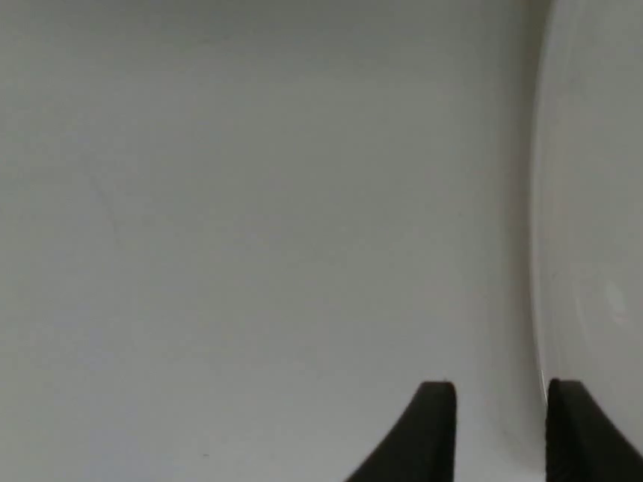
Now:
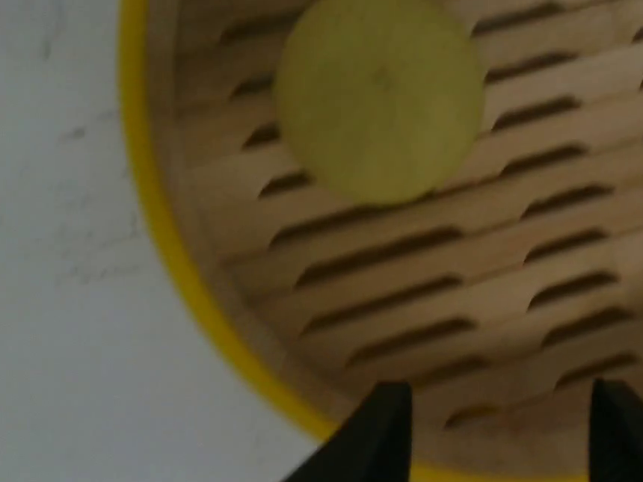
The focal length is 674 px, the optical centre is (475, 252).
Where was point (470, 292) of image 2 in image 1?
out of view
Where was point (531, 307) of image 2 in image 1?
out of view
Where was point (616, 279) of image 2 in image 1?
out of view
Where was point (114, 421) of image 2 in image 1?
out of view
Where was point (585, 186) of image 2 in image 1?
out of view
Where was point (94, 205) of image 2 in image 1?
out of view
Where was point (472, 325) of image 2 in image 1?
out of view
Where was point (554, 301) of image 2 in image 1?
out of view
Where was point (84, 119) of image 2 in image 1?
out of view
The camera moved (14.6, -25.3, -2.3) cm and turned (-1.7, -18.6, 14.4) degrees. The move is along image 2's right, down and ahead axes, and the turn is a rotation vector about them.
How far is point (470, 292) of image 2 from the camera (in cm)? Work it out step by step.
Same point in image 1: out of view, so can't triangulate
Estimated depth ≈ 21.3 cm
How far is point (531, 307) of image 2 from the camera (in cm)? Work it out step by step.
Same point in image 1: out of view, so can't triangulate
Estimated depth ≈ 22.1 cm
